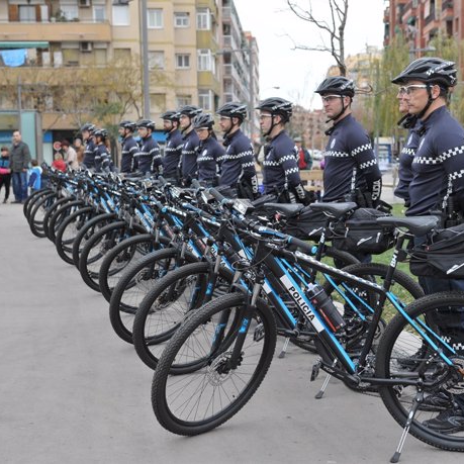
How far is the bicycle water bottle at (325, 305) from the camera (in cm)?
519.1
